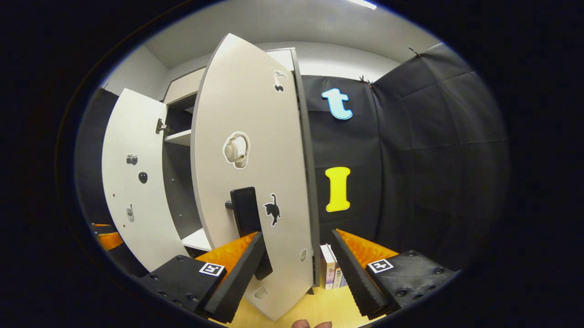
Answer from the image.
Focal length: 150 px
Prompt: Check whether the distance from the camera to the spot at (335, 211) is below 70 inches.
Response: yes

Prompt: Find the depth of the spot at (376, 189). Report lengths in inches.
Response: 34.2 inches

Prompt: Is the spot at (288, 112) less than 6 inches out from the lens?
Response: no

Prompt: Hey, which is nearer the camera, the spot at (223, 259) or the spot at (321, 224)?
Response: the spot at (223, 259)

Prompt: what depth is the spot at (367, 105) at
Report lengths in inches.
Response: 35.0 inches

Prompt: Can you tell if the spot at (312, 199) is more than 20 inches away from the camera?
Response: no

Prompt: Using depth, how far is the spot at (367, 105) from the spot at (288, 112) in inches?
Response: 35.3 inches

